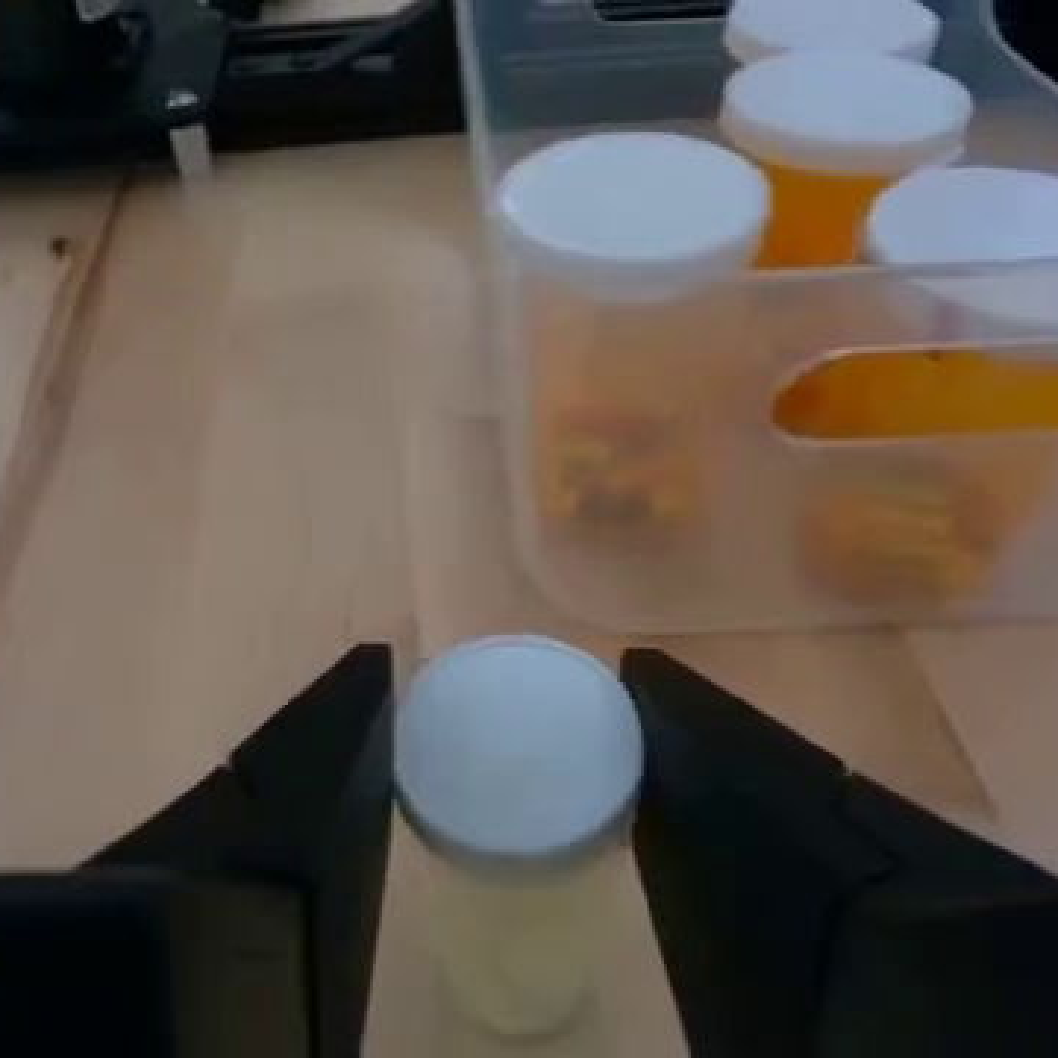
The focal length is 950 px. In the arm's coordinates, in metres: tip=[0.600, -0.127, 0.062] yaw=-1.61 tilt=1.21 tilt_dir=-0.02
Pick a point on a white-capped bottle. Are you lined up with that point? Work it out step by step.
White-capped bottle: at (515, 789)
Where the gripper would land if lowered vertically: (523, 704)
Offset right in the image ≈ -0.002 m
Offset up in the image ≈ -0.015 m
Image right, in the arm's axes = (cos(yaw), sin(yaw)) = (cos(-1.61), sin(-1.61)) = (-0.039, -0.999)
Image up, in the arm's axes = (-sin(yaw), cos(yaw)) = (0.999, -0.039)
Move = offset right · image right + offset up · image up = -0.002 · (-0.039, -0.999) + (-0.015) · (0.999, -0.039) = (-0.015, 0.003) m
Target = tip + move = (0.600, -0.127) + (-0.015, 0.003) = (0.585, -0.124) m
Length of the move = √((-0.015)² + 0.003²) = 0.015 m
Lined up (within 0.02 m)? 0.015 < 0.02, so yes
